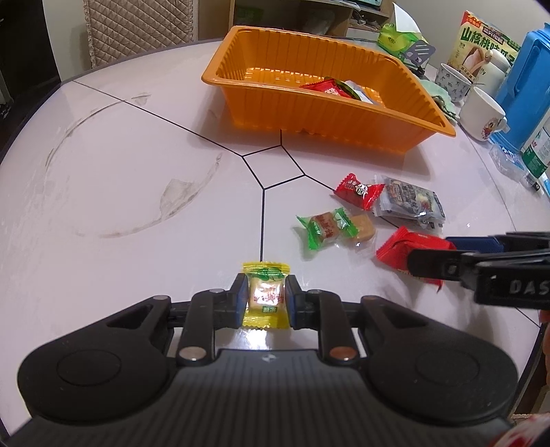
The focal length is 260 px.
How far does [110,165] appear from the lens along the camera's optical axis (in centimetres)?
22.0

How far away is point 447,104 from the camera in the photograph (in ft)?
1.220

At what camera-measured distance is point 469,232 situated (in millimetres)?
234

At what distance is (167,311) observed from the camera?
0.284 ft

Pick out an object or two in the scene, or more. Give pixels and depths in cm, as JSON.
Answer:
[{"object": "table", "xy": [102, 172], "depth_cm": 21.4}]

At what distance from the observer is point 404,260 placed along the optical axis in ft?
0.577

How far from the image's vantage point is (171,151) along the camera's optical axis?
0.237 meters

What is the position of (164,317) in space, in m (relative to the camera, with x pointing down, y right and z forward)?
(0.036, -0.038, 0.082)

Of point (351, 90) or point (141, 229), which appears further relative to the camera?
point (351, 90)

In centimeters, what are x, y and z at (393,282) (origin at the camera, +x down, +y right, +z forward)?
(5.4, 10.4, 19.2)

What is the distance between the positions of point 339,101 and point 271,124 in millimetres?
82

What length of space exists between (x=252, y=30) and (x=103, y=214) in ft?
1.068

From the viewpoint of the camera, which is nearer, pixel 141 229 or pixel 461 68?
pixel 141 229

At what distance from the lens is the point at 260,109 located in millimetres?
239

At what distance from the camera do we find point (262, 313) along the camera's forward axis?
0.148m

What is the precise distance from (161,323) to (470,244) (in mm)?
211

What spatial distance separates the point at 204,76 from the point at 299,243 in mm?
168

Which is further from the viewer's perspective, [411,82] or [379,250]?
[411,82]
